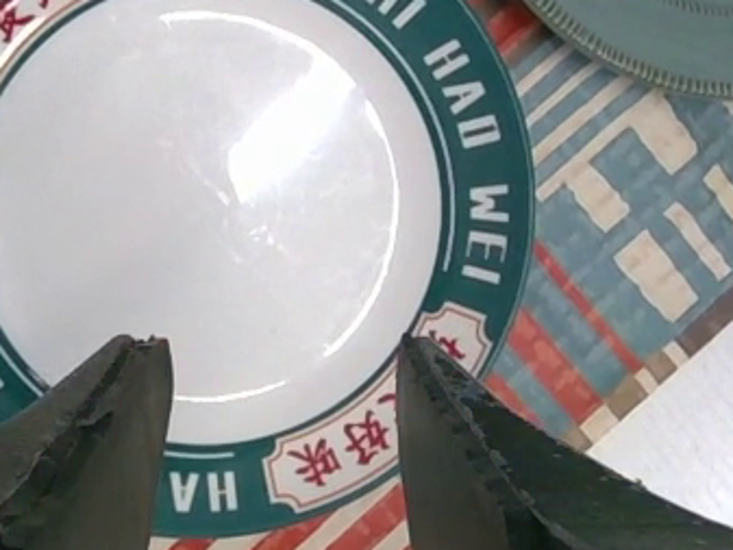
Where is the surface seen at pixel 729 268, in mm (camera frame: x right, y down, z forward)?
(126, -3, 341)

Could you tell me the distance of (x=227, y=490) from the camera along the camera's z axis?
0.30m

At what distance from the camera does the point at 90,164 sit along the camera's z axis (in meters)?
0.28

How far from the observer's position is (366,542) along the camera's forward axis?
1.077 ft

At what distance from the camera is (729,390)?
354mm

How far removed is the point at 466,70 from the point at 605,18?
48 millimetres

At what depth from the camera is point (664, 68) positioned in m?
0.31

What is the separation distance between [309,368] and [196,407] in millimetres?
39

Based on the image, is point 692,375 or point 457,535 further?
point 692,375

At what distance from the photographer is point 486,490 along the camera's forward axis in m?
0.09

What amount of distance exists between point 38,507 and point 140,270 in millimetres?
220

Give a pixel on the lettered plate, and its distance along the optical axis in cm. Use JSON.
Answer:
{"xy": [201, 177], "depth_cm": 29.3}

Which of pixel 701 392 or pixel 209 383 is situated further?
pixel 701 392

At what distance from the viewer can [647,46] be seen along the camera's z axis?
30.5 cm

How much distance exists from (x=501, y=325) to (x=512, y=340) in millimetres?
27

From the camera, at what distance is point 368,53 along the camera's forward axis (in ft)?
0.97

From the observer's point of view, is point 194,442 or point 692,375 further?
point 692,375

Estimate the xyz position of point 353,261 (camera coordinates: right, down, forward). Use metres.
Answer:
(-0.005, -0.004, 0.308)
